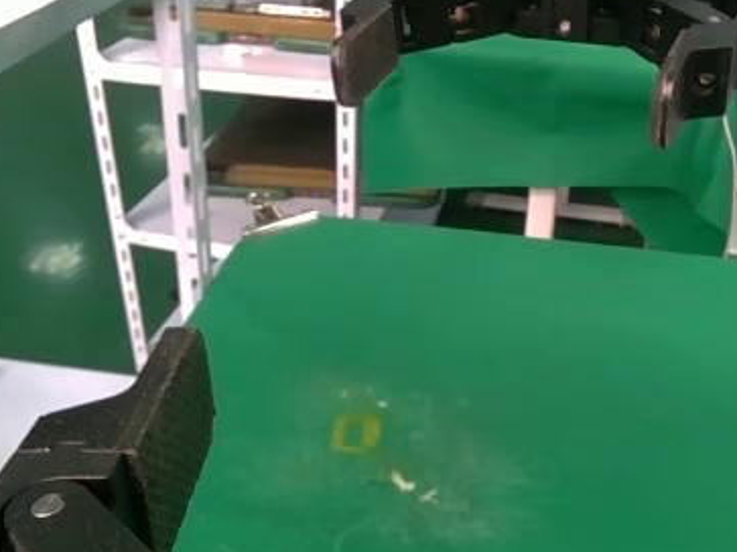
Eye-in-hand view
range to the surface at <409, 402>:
57.8 centimeters
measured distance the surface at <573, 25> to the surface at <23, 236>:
208.7 centimeters
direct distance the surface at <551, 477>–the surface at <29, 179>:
218.4 centimeters
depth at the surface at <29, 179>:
242.2 centimeters
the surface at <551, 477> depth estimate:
52.4 centimeters
